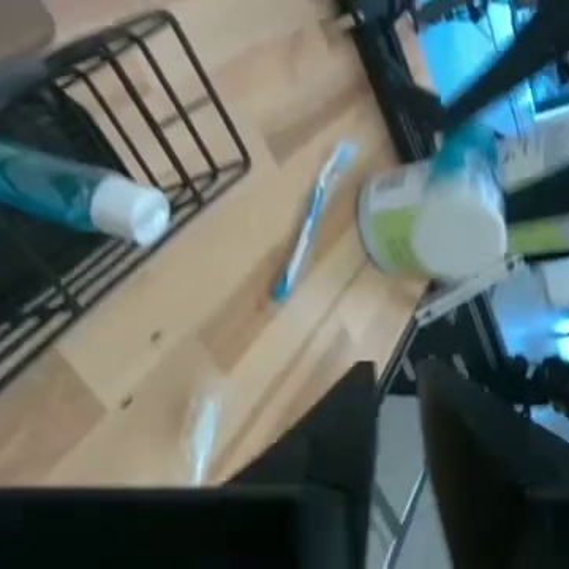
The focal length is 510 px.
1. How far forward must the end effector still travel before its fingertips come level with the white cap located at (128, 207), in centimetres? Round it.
10 centimetres
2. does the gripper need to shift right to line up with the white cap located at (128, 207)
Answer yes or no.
No
